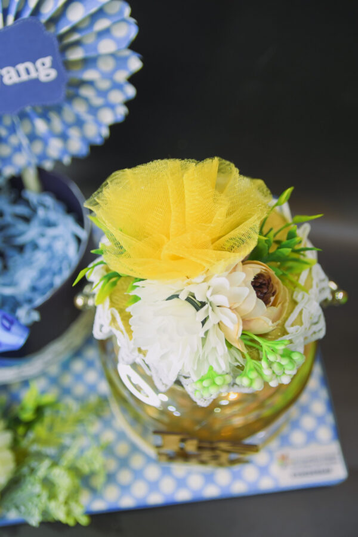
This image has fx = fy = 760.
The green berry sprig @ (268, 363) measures 2.9 centimetres across.
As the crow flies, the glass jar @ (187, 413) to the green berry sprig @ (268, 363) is 8.8 centimetres.
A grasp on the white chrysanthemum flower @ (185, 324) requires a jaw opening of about 5.0 centimetres.
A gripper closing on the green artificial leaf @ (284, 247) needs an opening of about 3.1 centimetres.
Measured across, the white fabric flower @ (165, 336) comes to 3.7 centimetres.
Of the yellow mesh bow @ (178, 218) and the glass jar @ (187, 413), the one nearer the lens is the yellow mesh bow.
